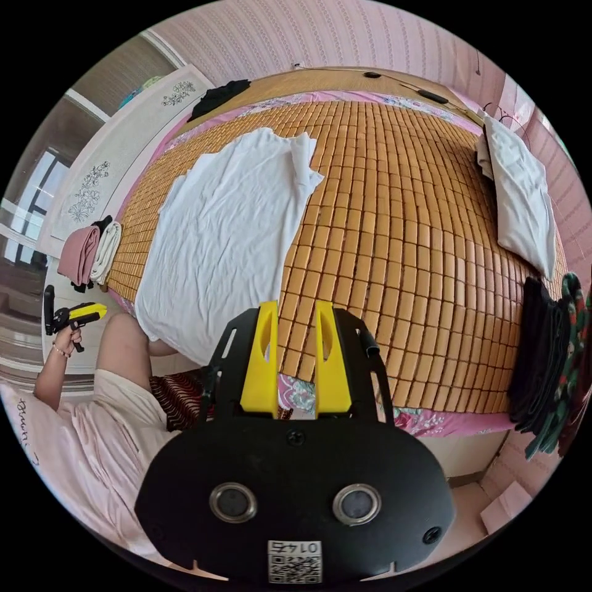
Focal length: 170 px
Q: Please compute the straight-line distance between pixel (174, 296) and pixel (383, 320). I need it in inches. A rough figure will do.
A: 17 in.
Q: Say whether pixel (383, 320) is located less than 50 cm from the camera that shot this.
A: Yes.
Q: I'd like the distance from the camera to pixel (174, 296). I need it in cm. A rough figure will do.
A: 34 cm.
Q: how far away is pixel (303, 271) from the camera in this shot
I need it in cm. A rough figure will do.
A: 27 cm.
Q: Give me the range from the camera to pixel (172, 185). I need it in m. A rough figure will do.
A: 0.45 m.
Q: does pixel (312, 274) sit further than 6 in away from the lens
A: Yes.
